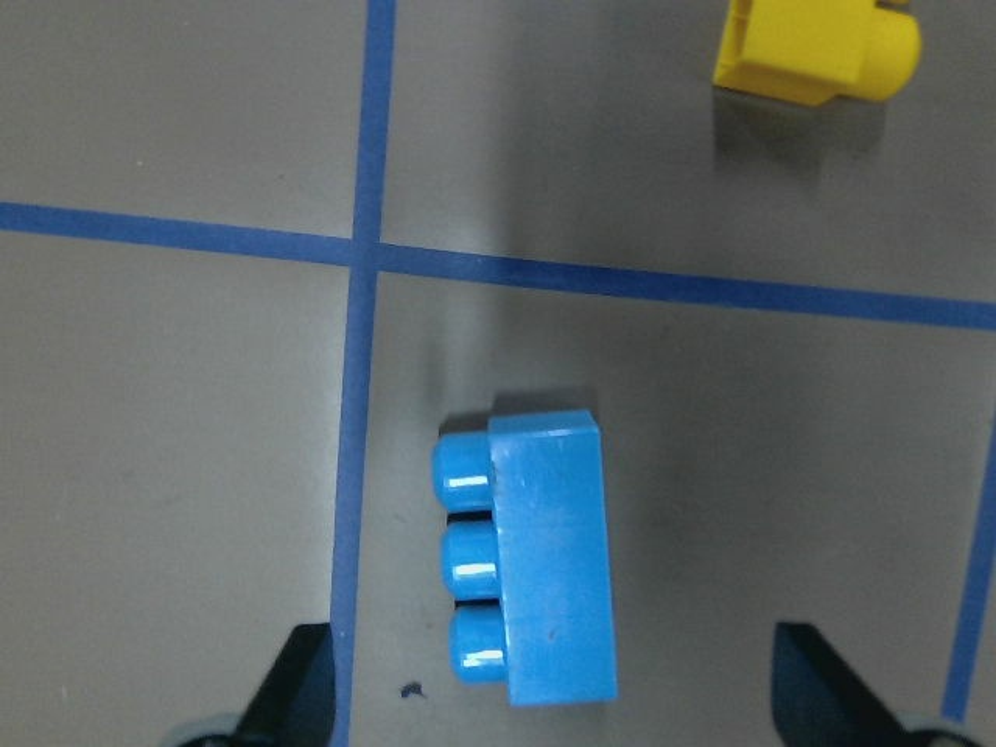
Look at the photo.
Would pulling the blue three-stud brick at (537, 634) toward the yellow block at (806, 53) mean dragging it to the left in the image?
No
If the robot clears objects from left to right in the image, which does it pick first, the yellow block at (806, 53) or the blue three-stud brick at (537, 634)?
The blue three-stud brick
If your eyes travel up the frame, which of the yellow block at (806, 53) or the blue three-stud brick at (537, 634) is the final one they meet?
The yellow block
